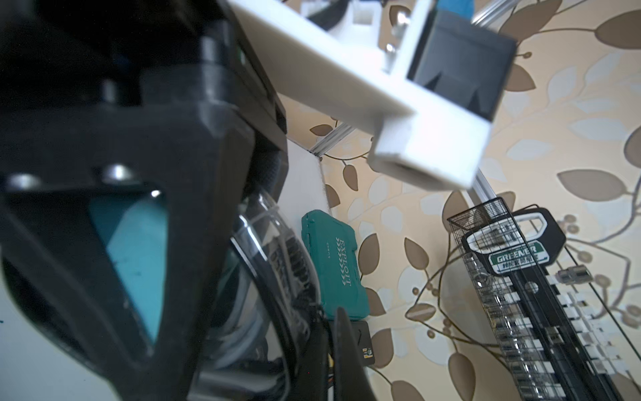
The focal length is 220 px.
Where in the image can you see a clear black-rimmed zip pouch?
[267,223]

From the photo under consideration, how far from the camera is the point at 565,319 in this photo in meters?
0.291

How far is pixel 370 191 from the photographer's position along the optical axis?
72.0cm

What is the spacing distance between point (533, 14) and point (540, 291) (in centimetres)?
63.7

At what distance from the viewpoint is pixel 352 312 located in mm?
525

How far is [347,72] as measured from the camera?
64 millimetres

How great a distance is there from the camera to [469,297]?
0.490 metres

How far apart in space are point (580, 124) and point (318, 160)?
2.272ft

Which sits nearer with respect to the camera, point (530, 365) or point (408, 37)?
point (408, 37)

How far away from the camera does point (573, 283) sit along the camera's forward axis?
0.300 metres

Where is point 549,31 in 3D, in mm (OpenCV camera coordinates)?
(527, -362, 527)

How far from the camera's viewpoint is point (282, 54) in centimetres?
7.0

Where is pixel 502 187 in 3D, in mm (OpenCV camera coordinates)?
(397, -17, 502)

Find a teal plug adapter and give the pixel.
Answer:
(135, 263)

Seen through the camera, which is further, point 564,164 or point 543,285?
point 564,164

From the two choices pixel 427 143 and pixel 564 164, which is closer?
pixel 427 143

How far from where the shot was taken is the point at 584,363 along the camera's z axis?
10.60 inches

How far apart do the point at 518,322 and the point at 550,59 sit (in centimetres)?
55.0

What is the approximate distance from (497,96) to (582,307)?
391mm
